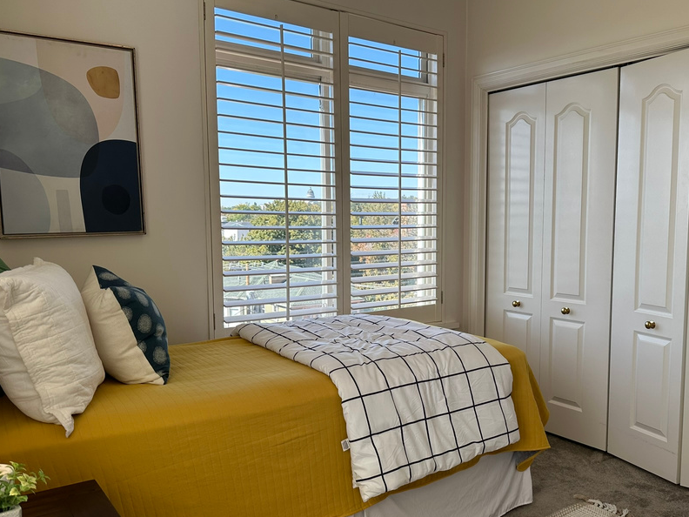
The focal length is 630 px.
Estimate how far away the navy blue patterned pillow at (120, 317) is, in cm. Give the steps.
Opposite edges: (103, 267), (136, 383)
True size ≈ 35.1 cm
Size in the image = √((136 − 103)² + (383 − 267)²) = 121 px
Distance = focal length × true size ÷ size in the image = 630 × 35.1 ÷ 121 = 182.8 cm
